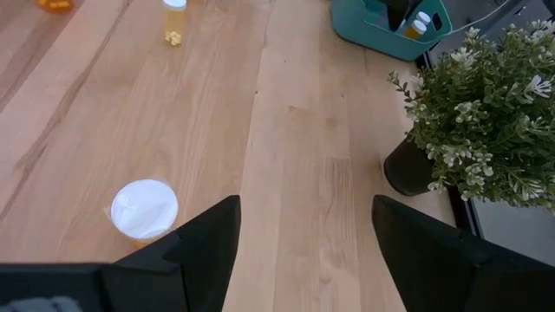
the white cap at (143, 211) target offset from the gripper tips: left by 10.7 cm, then down by 5.1 cm, then forward by 7.8 cm
